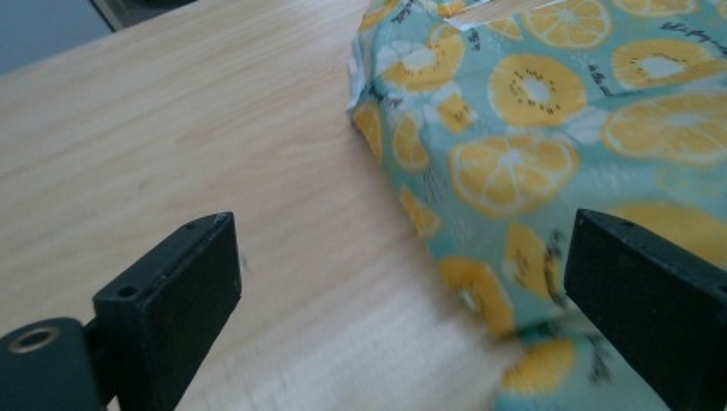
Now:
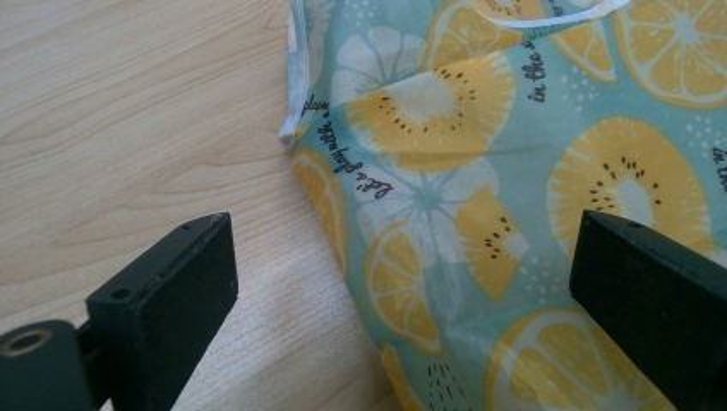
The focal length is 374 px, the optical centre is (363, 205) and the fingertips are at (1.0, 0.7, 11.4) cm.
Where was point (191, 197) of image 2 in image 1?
[287, 161]
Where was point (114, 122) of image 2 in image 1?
[242, 126]
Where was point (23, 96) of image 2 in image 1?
[192, 117]
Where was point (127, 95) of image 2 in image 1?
[250, 111]
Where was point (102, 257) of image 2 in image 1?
[237, 193]
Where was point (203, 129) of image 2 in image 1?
[294, 126]
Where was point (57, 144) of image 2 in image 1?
[211, 139]
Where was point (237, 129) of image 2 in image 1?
[314, 124]
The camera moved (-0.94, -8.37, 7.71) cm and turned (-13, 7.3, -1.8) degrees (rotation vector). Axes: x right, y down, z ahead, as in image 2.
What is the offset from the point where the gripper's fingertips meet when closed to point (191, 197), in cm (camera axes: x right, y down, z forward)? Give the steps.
Match in image 1: (287, 161)
Lens distortion: small
With the camera's turn undone = (287, 161) rotated by (13, -7.3, 1.8) degrees = (233, 64)
Parallax in y = 64 - 197 = -133 px
Pixels from centre = 64 - 205 = -141 px
Depth = (focal length · move down - pixels from centre · move ahead) / parallax = (374 · (-8.37) - (-141) · 7.71) / (-133) = (-3130.38 - (-1087.11)) / (-133) = -2043.27 / (-133) = 15.4 cm
Right of the camera = (x - centre x) · depth / focal length = (191 - 363) · 15.4 / 374 = -7.1 cm
Down from the camera = (y - centre y) · depth / focal length = (197 - 205) · 15.4 / 374 = -0.3 cm
From the fingertips = (right, down, depth) - fingertips = (-7.1, -0.3, 15.4) - (1.0, 0.7, 11.4) = (-8.1, -1.0, 4.0) cm
If I closed now, would that point be between the fingertips? no
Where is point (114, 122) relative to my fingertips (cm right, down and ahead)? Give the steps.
Match in image 1: (242, 126)
Lens distortion: small
With the camera's turn undone = (242, 126) rotated by (13, -7.3, 1.8) degrees = (178, 19)
Parallax in y = 19 - 122 = -103 px
Pixels from centre = 19 - 205 = -186 px
Depth = (focal length · move down - pixels from centre · move ahead) / parallax = (374 · (-8.37) - (-186) · 7.71) / (-103) = (-3130.38 - (-1434.06)) / (-103) = -1696.32 / (-103) = 16.5 cm
Right of the camera ≈ -11.2 cm
Down from the camera ≈ -3.7 cm
From the fingertips = (right, down, depth) - fingertips = (-11.2, -3.7, 16.5) - (1.0, 0.7, 11.4) = (-12.2, -4.4, 5.1) cm
If I closed now, would that point be between the fingertips? no
